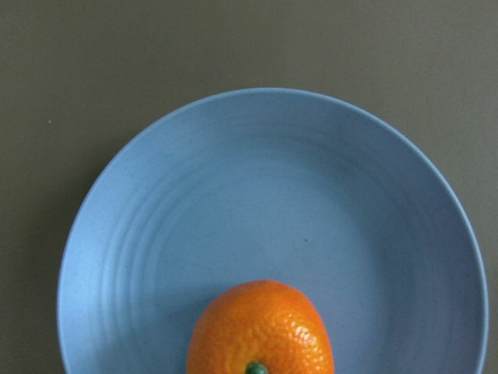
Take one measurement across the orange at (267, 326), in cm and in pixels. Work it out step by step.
Real size ~ 6.5 cm
Endpoints: (195, 326), (324, 326)
Size in the image = 324 - 195 = 129 px
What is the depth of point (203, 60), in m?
0.235
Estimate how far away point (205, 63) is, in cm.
23.5
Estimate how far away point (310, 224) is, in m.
0.214
